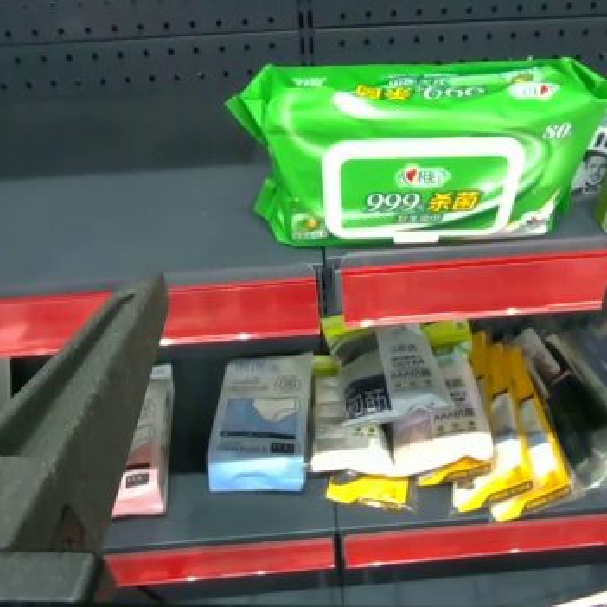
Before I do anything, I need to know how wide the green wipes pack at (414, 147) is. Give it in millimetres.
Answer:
about 95 millimeters
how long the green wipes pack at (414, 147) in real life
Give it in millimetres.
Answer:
about 154 millimeters
